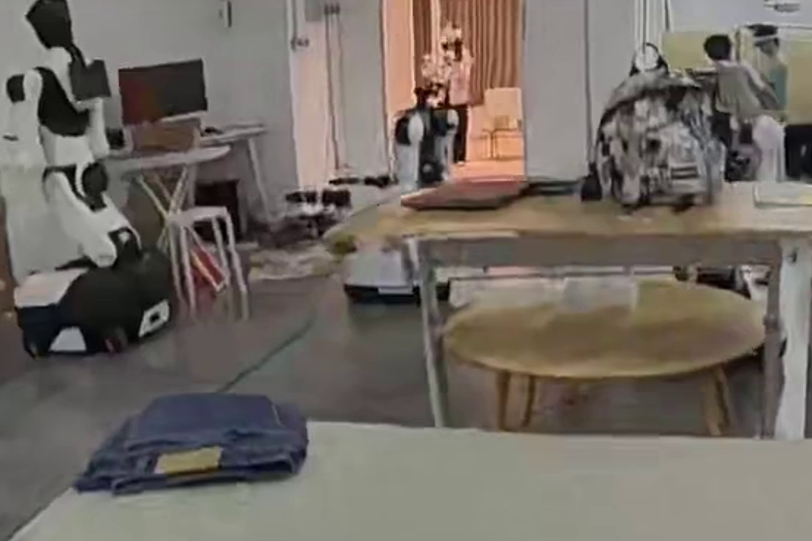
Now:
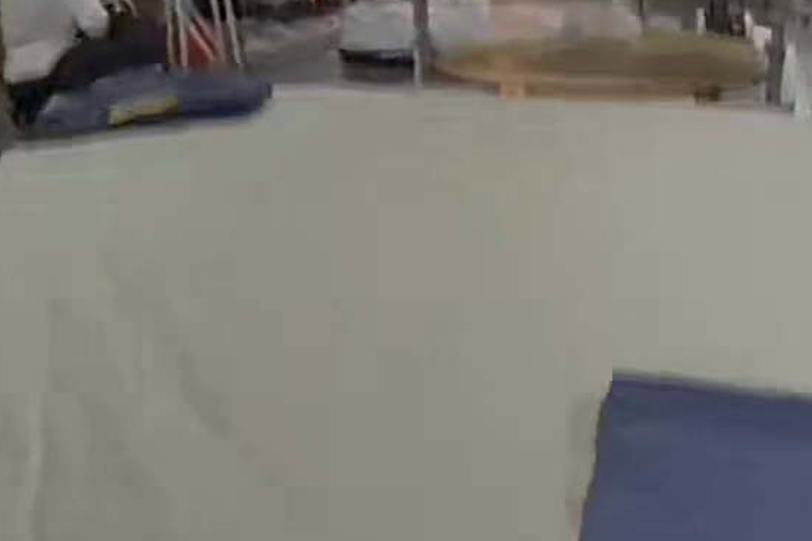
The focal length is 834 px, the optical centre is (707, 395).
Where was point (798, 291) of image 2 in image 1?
out of view
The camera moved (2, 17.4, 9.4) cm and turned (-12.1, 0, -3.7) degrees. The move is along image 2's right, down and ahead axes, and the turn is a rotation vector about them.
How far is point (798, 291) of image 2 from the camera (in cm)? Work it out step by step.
Match in image 1: out of view, so can't triangulate
Estimated depth ≈ 54.8 cm
